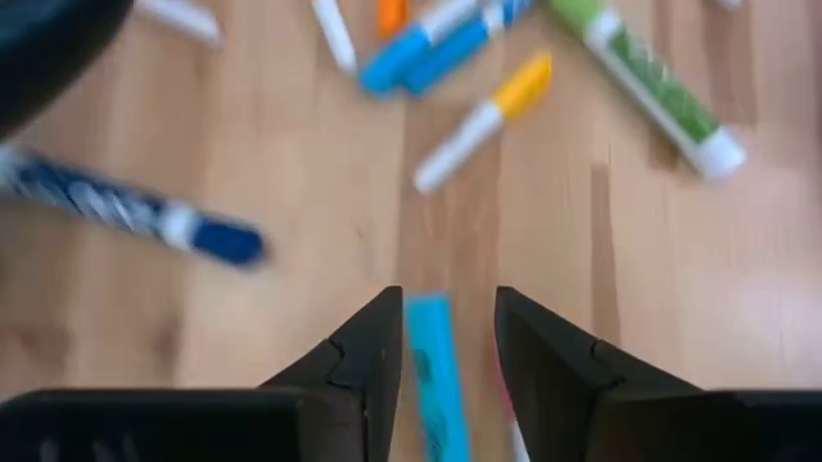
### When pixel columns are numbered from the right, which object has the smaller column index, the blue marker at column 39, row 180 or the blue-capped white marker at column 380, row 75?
the blue-capped white marker

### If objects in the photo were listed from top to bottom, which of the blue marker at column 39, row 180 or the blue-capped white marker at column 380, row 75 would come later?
the blue marker

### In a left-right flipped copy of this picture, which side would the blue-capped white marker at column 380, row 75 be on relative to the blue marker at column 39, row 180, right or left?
left

